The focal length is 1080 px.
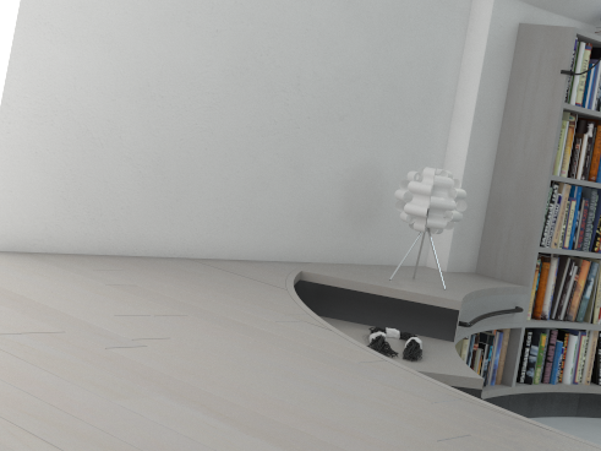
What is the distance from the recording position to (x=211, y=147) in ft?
14.6

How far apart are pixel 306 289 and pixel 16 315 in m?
1.96

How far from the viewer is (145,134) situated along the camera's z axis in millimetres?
4190

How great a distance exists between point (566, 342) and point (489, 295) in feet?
3.05

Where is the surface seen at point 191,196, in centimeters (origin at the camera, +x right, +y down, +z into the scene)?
(-44, -12, 442)

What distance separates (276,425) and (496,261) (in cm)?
364

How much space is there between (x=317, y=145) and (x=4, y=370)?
2749 millimetres

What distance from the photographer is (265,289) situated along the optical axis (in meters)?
3.99

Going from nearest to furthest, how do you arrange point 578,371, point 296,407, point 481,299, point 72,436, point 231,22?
point 72,436, point 296,407, point 231,22, point 481,299, point 578,371

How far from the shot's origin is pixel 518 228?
5.64 metres

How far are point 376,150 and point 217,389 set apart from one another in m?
2.90

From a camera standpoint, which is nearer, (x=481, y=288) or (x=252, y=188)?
(x=252, y=188)

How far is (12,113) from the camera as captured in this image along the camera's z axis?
3.76 m

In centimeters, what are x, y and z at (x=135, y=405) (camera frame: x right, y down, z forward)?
(-32, 35, 223)

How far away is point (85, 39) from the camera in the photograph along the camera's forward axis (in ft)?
12.8

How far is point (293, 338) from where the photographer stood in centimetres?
317

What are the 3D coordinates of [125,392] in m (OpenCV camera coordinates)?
(-0.36, 0.34, 2.31)

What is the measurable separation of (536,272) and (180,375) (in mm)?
3504

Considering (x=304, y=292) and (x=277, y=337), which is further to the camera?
(x=304, y=292)

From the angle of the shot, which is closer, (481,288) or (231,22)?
(231,22)

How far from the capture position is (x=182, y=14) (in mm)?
4201

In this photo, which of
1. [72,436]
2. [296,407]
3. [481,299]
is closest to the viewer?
[72,436]

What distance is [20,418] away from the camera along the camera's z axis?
2.03 m
